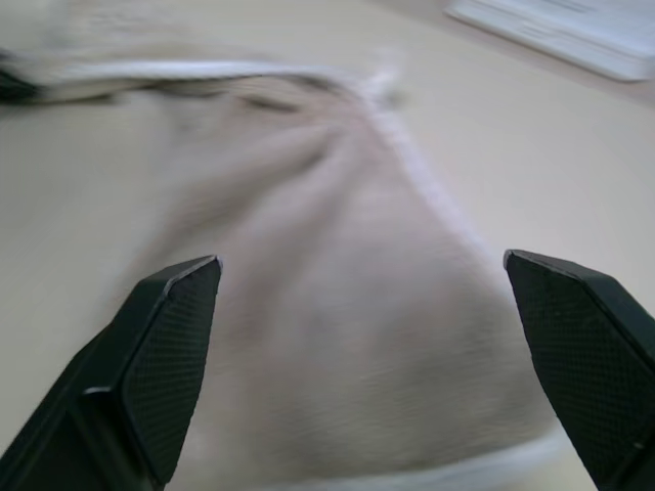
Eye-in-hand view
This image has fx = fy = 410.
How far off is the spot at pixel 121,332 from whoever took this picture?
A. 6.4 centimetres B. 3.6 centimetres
A.

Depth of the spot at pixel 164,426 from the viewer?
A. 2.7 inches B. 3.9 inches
A.

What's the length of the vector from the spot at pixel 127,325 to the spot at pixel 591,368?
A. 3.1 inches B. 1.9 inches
A.

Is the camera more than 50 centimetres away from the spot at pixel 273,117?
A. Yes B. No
B.

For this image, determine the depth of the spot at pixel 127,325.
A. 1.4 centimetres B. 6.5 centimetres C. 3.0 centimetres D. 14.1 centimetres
B.

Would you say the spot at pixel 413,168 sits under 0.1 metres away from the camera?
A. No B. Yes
A.

